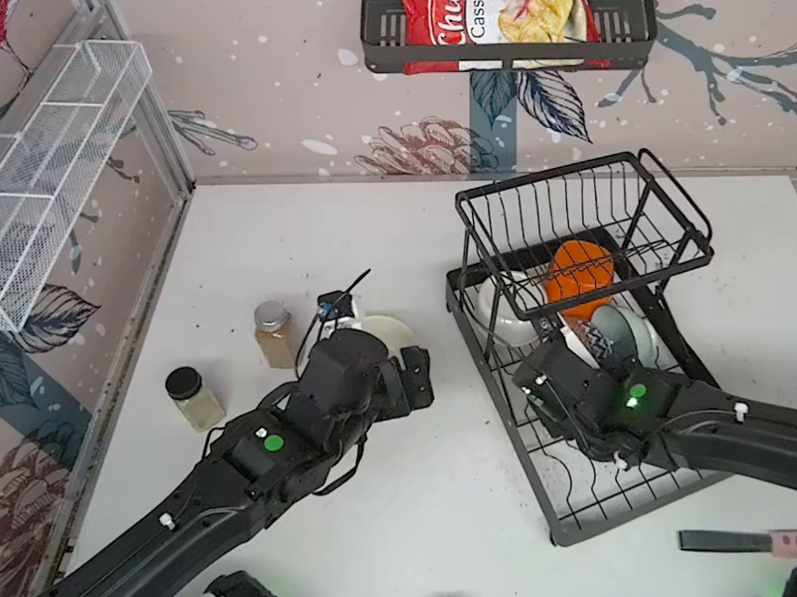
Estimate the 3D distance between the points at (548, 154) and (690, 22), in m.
0.34
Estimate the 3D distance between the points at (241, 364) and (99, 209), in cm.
32.8
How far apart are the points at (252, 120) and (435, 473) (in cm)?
69.2
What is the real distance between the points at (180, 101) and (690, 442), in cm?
97.9
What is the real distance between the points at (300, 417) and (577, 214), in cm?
46.2
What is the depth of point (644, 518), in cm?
81.4
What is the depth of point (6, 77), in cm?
85.3
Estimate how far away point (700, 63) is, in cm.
110.7
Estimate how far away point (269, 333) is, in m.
0.92
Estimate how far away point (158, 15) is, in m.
1.02
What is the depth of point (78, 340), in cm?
96.5
